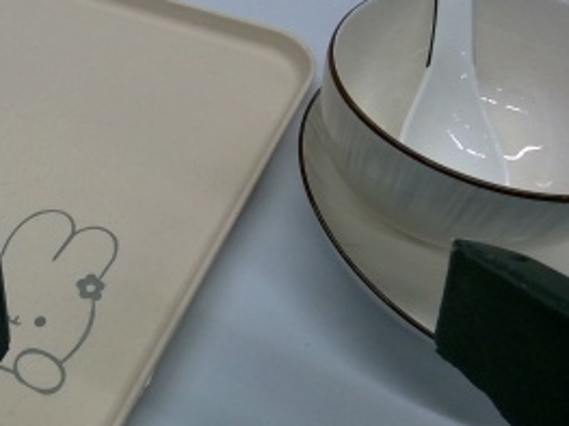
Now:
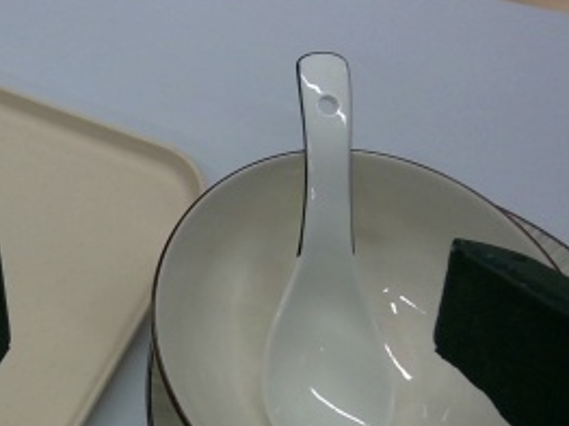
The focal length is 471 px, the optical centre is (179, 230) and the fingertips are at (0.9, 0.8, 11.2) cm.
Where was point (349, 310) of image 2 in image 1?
[469, 107]
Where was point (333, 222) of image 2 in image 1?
[458, 37]
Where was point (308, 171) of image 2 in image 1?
out of view
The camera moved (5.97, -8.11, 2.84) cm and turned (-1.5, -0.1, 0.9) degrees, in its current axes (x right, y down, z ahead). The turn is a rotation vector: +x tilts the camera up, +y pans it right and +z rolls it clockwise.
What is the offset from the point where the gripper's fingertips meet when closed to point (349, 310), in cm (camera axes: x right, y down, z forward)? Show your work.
In image 1: (469, 107)
Lens distortion: small
Corrected for the turn = (469, 107) rotated by (1.5, 0.1, -0.9) degrees = (470, 89)
Disparity in y = 89 - 310 = -221 px
Pixels from centre = 89 - 230 = -141 px
Depth = (focal length * move down - pixels from centre * move ahead) / disparity = (471 * (-8.11) - (-141) * 2.84) / (-221) = (-3819.81 - (-400.44)) / (-221) = -3419.37 / (-221) = 15.5 cm
Right of the camera = (x - centre x) * depth / focal length = (349 - 179) * 15.5 / 471 = 5.6 cm
Down from the camera = (y - centre y) * depth / focal length = (310 - 230) * 15.5 / 471 = 2.6 cm
Offset = (right, down, depth) - fingertips = (5.6, 2.6, 15.5) - (0.9, 0.8, 11.2) = (4.7, 1.8, 4.3) cm
If I closed now, would that point be between the fingertips? no
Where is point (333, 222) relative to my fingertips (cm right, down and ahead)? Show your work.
In image 1: (458, 37)
Lens distortion: small
Corrected for the turn = (458, 37) rotated by (1.5, 0.1, -0.9) degrees = (459, 18)
Disparity in y = 18 - 222 = -204 px
Pixels from centre = 18 - 230 = -212 px
Depth = (focal length * move down - pixels from centre * move ahead) / disparity = (471 * (-8.11) - (-212) * 2.84) / (-204) = (-3819.81 - (-602.08)) / (-204) = -3217.73 / (-204) = 15.8 cm
Right of the camera = (x - centre x) * depth / focal length = (333 - 179) * 15.8 / 471 = 5.2 cm
Down from the camera = (y - centre y) * depth / focal length = (222 - 230) * 15.8 / 471 = -0.3 cm
Offset = (right, down, depth) - fingertips = (5.2, -0.3, 15.8) - (0.9, 0.8, 11.2) = (4.3, -1.1, 4.6) cm
If I closed now, would that point be between the fingertips? no
